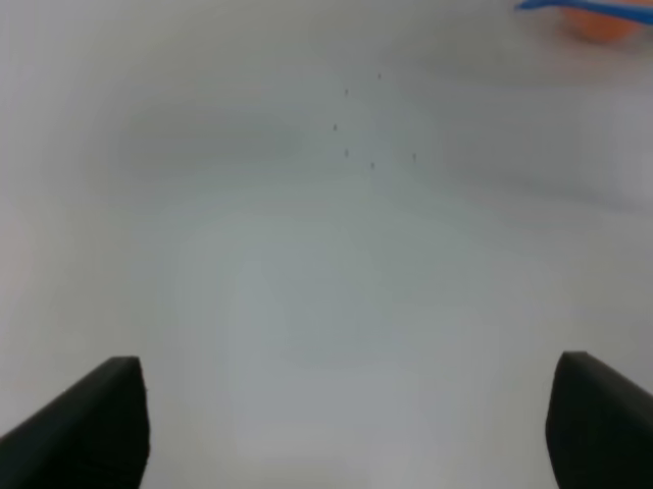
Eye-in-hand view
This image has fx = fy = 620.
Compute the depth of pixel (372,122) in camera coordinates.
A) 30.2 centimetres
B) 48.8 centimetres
B

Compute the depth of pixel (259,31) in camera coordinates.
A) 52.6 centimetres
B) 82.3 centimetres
A

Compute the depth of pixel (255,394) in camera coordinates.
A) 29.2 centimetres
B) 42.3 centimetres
B

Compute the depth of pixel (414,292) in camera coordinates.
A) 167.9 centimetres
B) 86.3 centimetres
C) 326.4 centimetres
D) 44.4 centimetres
D

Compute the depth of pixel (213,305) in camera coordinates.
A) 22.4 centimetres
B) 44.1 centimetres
B

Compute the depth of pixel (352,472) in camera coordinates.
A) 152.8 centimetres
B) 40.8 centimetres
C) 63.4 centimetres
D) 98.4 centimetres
B

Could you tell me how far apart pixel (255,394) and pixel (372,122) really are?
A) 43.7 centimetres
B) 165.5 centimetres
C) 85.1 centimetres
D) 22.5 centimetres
D

